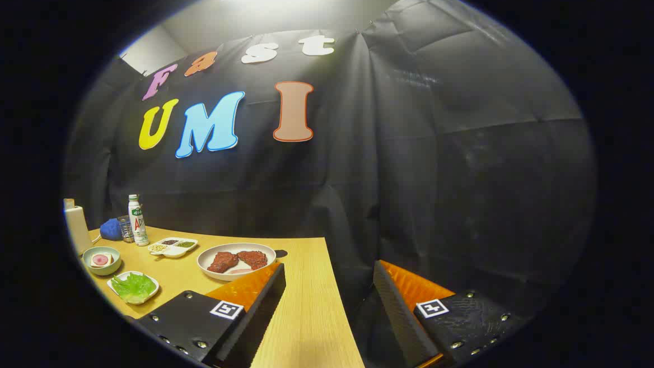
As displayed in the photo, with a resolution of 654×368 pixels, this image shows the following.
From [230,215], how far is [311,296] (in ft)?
1.662

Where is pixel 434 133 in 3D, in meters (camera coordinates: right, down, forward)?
(0.363, -0.203, 0.529)

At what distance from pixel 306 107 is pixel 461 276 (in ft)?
3.097

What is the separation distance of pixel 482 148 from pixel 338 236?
65.8 centimetres

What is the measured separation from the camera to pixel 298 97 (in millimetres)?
625

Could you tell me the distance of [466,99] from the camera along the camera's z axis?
43.8cm

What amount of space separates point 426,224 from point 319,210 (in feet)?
1.261

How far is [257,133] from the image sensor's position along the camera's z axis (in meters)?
0.633

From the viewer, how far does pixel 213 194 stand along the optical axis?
62.0 centimetres

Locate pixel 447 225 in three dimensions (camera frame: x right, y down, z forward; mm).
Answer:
(419, 161, 527)

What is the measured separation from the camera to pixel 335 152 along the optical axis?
0.653 m

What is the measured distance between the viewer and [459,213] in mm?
507

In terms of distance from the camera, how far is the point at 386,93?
0.523 metres

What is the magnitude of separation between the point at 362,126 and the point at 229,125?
511mm

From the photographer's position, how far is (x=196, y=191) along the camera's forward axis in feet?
2.020

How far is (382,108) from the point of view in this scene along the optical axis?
55.0cm

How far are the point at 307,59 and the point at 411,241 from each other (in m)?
0.905

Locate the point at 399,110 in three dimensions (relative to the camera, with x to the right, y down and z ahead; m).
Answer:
(0.238, -0.286, 0.533)
